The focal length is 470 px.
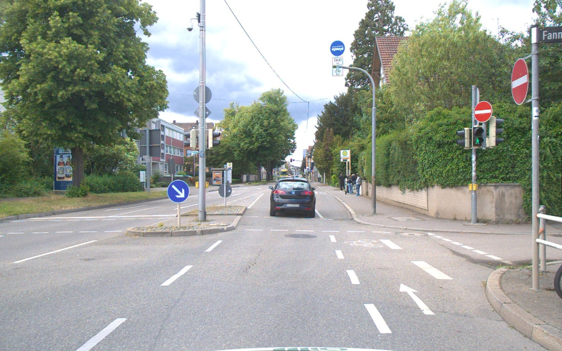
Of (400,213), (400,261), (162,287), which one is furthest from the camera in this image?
(400,213)

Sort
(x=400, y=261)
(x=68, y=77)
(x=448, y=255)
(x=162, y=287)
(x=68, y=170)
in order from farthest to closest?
(x=68, y=170), (x=68, y=77), (x=448, y=255), (x=400, y=261), (x=162, y=287)

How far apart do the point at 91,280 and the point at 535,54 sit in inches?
267

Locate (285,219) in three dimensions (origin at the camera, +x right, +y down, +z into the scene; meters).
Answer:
(-0.02, 1.60, 17.04)

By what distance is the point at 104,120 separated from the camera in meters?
25.7

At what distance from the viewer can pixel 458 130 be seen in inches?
577

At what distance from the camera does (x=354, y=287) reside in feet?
21.6

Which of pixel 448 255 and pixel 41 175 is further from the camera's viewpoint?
pixel 41 175

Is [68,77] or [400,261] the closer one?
[400,261]

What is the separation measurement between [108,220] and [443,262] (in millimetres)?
13521

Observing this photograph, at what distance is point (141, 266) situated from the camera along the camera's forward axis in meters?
8.12

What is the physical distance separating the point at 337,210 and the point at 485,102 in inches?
362

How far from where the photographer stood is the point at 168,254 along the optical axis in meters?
9.39

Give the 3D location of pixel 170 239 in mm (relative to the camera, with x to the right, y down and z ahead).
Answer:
(-2971, 1632, 12173)

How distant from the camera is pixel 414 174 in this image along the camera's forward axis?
18.3 metres

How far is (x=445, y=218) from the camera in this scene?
15.7 metres

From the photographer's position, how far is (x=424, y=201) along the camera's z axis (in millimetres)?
17376

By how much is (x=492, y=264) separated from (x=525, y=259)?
1082 millimetres

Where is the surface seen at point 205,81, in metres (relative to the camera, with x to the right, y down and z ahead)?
(-2.64, -2.86, 15.59)

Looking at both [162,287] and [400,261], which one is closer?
[162,287]

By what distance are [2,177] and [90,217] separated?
50.2 ft

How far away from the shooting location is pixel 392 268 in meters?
7.91

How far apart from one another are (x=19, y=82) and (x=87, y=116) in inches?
141
